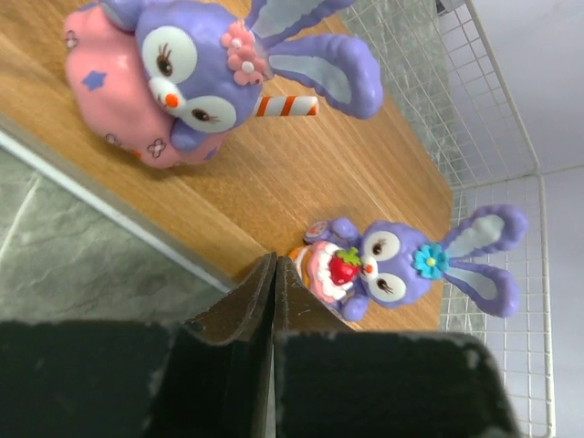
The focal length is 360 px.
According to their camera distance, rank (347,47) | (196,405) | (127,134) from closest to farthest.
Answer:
1. (196,405)
2. (347,47)
3. (127,134)

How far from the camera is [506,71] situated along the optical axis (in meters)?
0.408

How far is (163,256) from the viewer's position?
0.442 feet

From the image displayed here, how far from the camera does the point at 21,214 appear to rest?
10.5 centimetres

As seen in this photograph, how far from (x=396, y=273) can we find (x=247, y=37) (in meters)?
0.097

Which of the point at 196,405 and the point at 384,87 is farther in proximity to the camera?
the point at 384,87

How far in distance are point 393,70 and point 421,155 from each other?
8.1 cm

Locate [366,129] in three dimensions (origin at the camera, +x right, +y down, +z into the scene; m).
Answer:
(0.050, -0.061, 0.234)

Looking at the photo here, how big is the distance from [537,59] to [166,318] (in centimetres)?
46.1

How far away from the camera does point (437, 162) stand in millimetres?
346

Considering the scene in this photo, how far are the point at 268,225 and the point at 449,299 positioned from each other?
19.1 centimetres

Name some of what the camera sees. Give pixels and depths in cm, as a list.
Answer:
- cushion bunny [173,73]: 8.5 cm
- cake bunny [383,265]: 13.9 cm

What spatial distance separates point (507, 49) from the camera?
410 millimetres

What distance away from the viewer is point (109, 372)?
31 millimetres

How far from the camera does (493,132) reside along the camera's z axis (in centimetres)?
41.4

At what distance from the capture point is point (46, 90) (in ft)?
0.341

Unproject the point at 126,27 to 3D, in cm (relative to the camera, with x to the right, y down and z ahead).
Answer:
(-4.1, -4.8, 8.8)

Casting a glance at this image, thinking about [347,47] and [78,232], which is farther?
[78,232]
